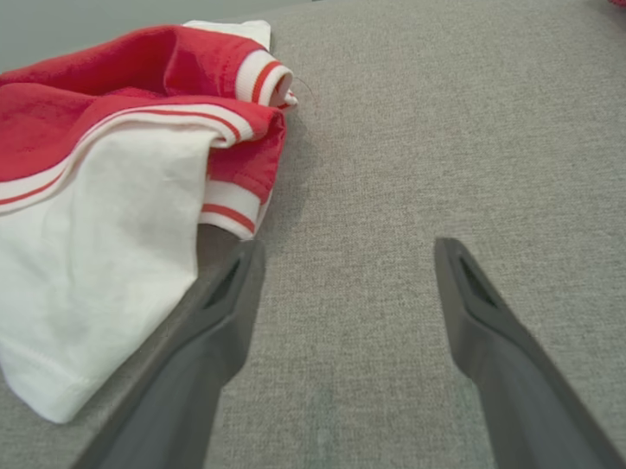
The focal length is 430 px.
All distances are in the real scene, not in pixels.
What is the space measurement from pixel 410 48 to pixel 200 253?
0.620ft

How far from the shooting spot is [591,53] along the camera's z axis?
0.229 meters

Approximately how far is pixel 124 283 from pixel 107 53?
0.111 meters

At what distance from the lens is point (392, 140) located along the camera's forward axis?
0.212m

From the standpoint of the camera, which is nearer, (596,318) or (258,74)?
(596,318)

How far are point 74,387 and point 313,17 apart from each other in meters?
0.320

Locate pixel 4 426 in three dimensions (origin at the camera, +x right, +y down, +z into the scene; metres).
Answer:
(-0.118, 0.074, 0.167)

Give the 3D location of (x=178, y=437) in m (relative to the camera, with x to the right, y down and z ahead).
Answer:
(-0.020, 0.030, 0.066)

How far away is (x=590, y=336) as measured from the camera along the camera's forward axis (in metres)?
0.137

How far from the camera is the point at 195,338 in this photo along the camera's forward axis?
0.080m

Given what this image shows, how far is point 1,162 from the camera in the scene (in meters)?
0.200

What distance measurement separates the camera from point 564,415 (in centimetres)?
6.4

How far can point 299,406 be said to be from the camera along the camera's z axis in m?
0.146

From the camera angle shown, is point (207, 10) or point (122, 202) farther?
point (207, 10)

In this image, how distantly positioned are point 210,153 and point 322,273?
64mm

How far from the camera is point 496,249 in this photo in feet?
0.534

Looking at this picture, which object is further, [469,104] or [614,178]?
[469,104]

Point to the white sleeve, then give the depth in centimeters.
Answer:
[83,254], 16.1 centimeters
